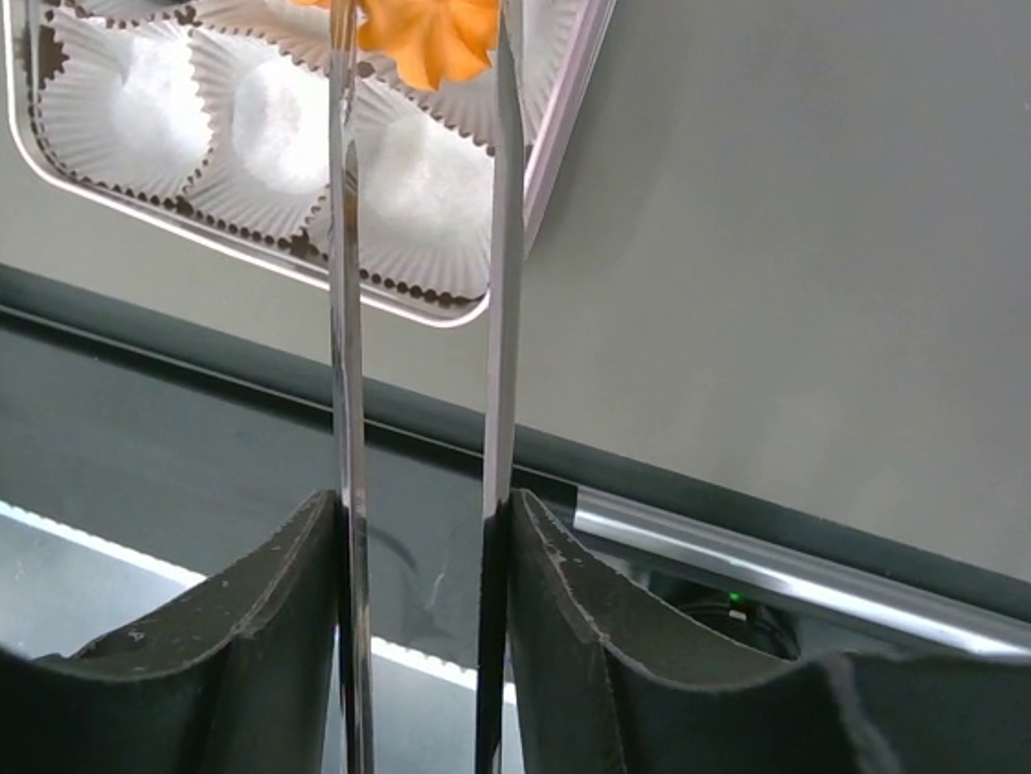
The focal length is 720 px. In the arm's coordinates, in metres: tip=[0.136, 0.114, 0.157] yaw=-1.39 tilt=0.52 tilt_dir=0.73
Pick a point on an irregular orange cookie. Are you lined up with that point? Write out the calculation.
Irregular orange cookie: at (429, 6)
Spot straight below the gripper: (540, 298)
Offset right in the image ≈ -0.020 m
Offset up in the image ≈ 0.095 m
Image right, in the arm's axes = (cos(yaw), sin(yaw)) = (cos(-1.39), sin(-1.39)) = (0.180, -0.984)
Image up, in the arm's axes = (-sin(yaw), cos(yaw)) = (0.984, 0.180)
Move = offset right × image right + offset up × image up = -0.020 × (0.180, -0.984) + 0.095 × (0.984, 0.180) = (0.090, 0.037) m
Target = tip + move = (0.136, 0.114) + (0.090, 0.037) = (0.226, 0.151) m
Length of the move = √(0.090² + 0.037²) = 0.097 m
Lined up (within 0.02 m)? 0.097 ≥ 0.02, so no
